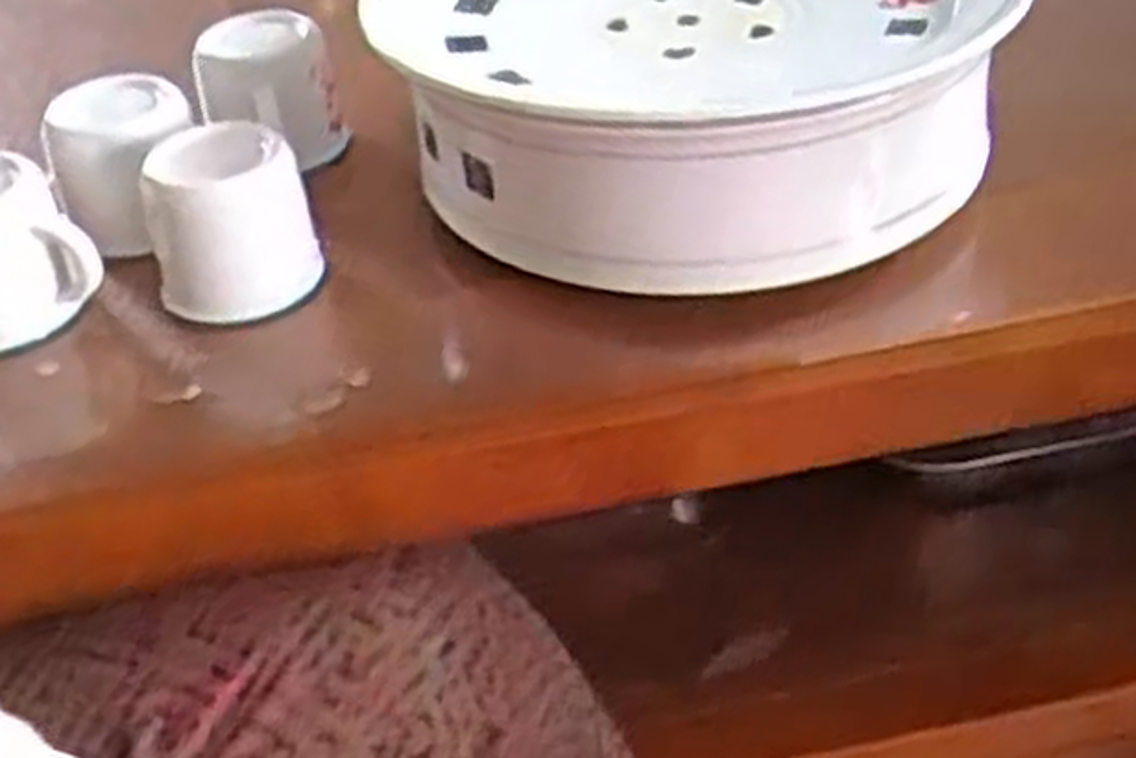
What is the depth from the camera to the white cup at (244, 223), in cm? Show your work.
Opposite edges: (228, 121), (228, 327)
Real size across the line of sight ≈ 6.9 cm
Size in the image = 327 − 121 = 206 px
Focal length ≈ 1440 px
Depth = focal length × real size / size in the image = 1440 × 6.9 / 206 = 48.2 cm
